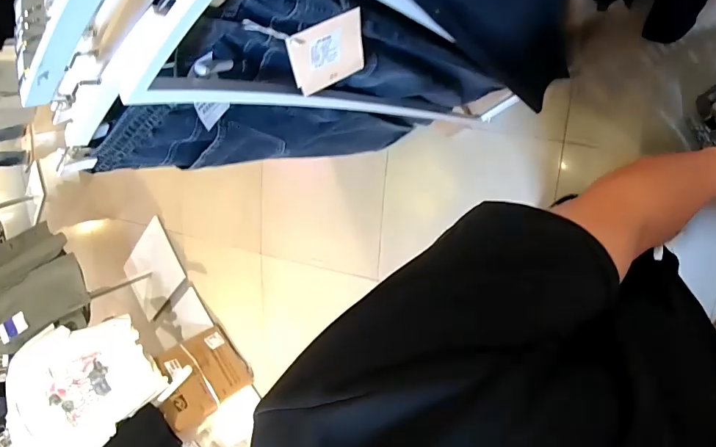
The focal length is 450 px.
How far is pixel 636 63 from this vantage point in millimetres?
1100

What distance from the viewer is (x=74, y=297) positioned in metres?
1.662

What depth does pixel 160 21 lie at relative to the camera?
1.162 feet

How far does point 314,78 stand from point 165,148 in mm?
223

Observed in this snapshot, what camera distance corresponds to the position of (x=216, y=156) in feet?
2.148

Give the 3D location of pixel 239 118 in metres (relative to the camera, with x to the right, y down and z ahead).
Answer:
(-0.177, -0.154, 0.633)

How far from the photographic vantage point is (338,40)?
0.538 meters

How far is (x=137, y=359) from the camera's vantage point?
1738 mm

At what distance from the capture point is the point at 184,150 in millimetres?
609

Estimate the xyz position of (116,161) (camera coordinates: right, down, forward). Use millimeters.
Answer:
(-332, -94, 547)

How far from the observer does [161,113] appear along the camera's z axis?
1.740ft

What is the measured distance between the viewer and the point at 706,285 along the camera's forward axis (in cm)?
108.2

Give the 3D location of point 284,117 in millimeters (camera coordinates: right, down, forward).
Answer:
(-120, -166, 695)
